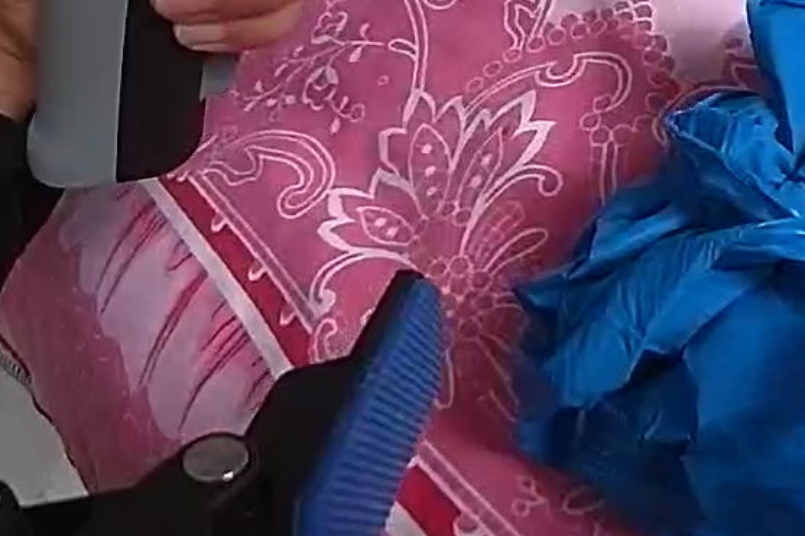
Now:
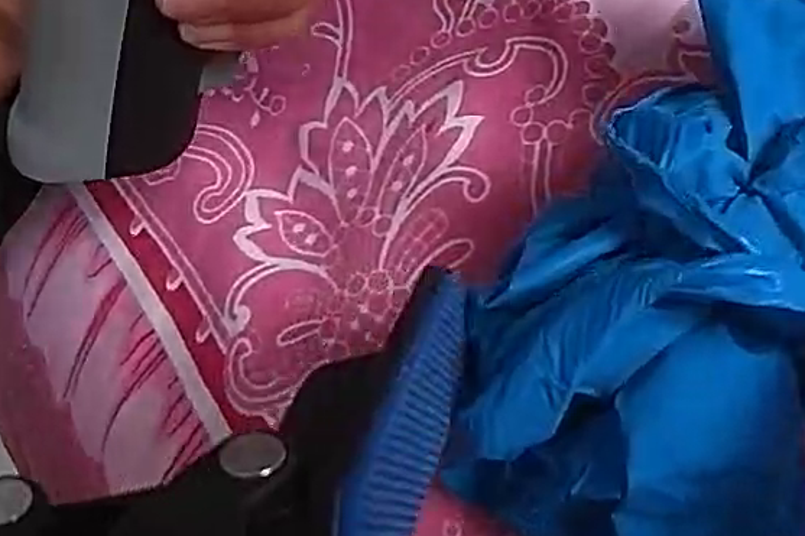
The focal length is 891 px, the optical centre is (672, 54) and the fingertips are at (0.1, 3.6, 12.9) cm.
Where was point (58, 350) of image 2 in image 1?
[134, 339]
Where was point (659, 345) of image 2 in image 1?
[719, 304]
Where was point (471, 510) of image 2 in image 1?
[541, 467]
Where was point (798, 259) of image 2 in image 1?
out of view
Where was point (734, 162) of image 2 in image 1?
[781, 153]
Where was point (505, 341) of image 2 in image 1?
[583, 304]
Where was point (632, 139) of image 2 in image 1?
[693, 130]
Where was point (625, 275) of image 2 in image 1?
[690, 242]
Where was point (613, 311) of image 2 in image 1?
[681, 270]
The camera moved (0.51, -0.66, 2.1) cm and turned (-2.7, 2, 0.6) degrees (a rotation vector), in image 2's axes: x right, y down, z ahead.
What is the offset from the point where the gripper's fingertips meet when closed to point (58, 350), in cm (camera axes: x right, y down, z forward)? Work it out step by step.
In image 1: (134, 339)
Lens distortion: too large to triangulate
Estimated depth ≈ 18.2 cm
Right of the camera ≈ -16.0 cm
Down from the camera ≈ 7.7 cm
From the fingertips = (right, down, depth) - fingertips = (-16.0, 7.7, 18.2) - (0.1, 3.6, 12.9) = (-16.1, 4.1, 5.3) cm
Between the fingers? no
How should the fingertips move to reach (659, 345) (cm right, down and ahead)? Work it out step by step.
In image 1: (719, 304)
Lens distortion: small
With the camera's turn undone = (719, 304) rotated by (2.7, -2, -0.6) degrees = (690, 259)
Parallax in y = 259 - 345 = -86 px
Pixels from centre = 259 - 54 = 205 px
Depth = (focal length × move down - pixels from centre × move ahead) / parallax = (891 × (-0.66) - 205 × 2.1) / (-86) = (-588.06 - 430.5) / (-86) = -1018.56 / (-86) = 11.8 cm
Right of the camera = (x - centre x) × depth / focal length = (659 - 672) × 11.8 / 891 = -0.2 cm
Down from the camera = (y - centre y) × depth / focal length = (345 - 54) × 11.8 / 891 = 3.9 cm
From the fingertips = (right, down, depth) - fingertips = (-0.2, 3.9, 11.8) - (0.1, 3.6, 12.9) = (-0.3, 0.3, -1.1) cm
Between the fingers? yes
